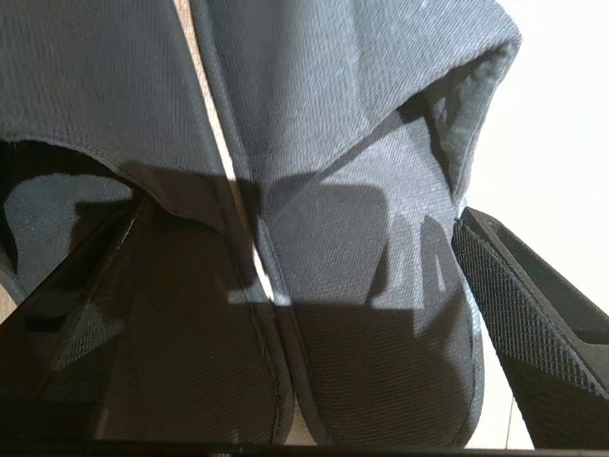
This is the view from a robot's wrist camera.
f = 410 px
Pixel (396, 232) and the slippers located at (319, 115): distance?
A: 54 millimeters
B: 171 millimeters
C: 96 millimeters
A
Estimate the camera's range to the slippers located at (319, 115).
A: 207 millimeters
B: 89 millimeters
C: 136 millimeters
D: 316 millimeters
C
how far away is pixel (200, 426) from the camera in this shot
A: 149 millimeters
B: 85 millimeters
A
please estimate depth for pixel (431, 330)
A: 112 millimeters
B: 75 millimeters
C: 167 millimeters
C
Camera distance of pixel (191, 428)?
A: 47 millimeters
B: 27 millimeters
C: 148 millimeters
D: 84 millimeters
C
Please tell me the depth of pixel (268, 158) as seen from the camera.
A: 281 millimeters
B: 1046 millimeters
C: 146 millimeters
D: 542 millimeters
C
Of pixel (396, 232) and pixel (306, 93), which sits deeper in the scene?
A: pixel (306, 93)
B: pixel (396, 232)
B
